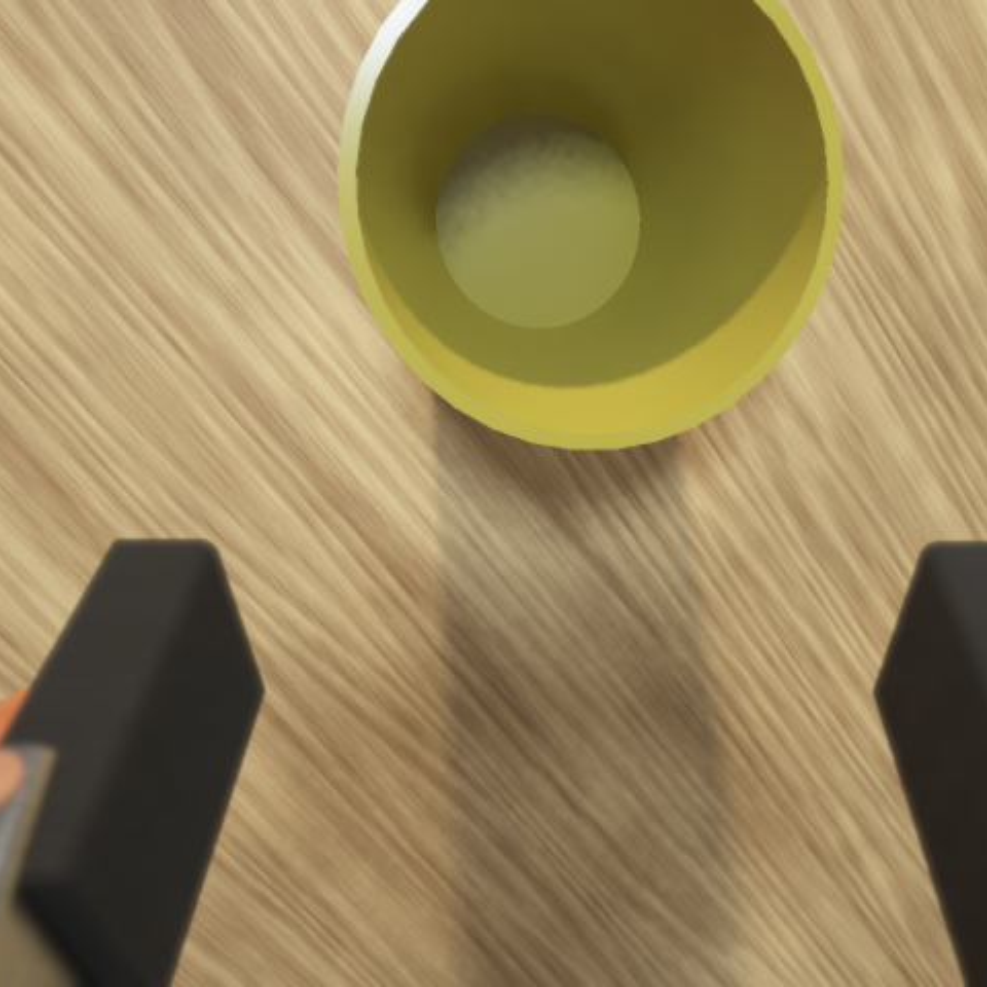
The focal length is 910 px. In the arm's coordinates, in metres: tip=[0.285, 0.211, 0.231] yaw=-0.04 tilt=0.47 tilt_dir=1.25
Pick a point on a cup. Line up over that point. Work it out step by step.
Cup: at (591, 206)
Spot straight below the gripper: (480, 387)
Gap right in the picture ≈ 0.032 m
Gap up in the picture ≈ 0.050 m
Picture right, in the arm's axes = (cos(yaw), sin(yaw)) = (cos(-0.04), sin(-0.04)) = (0.999, -0.040)
Picture up, in the arm's axes = (-sin(yaw), cos(yaw)) = (0.040, 0.999)
Move = gap right * picture right + gap up * picture up = 0.032 * (0.999, -0.040) + 0.050 * (0.040, 0.999) = (0.034, 0.049) m
Goal = tip + move = (0.285, 0.211) + (0.034, 0.049) = (0.319, 0.260) m
Distance to move = sqrt(0.034^2 + 0.049^2) = 0.060 m
Lined up already (within 0.02 m)? 0.060 >= 0.02, so no
